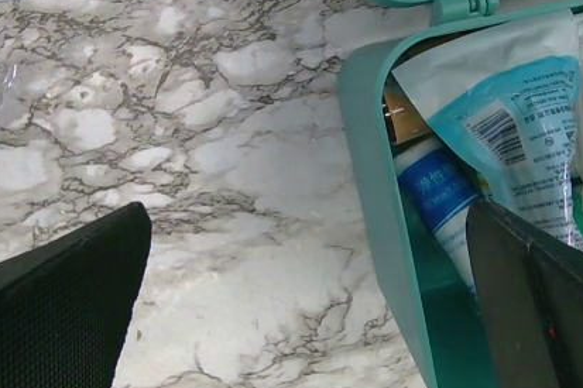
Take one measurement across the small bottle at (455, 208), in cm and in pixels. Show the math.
True span ~ 3.0 cm
Edges: (428, 228), (477, 194)
Apparent span = sqrt((477 - 428)**2 + (228 - 194)**2) = 60 px
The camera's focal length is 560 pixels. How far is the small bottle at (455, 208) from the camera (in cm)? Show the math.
Depth = focal length * true span / apparent span = 560 * 3.0 / 60 = 28.0 cm
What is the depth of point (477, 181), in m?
0.27
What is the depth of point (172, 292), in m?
0.30
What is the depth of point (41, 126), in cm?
28.2
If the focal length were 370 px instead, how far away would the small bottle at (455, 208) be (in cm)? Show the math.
Depth = focal length * true span / apparent span = 370 * 3.0 / 60 = 18.5 cm
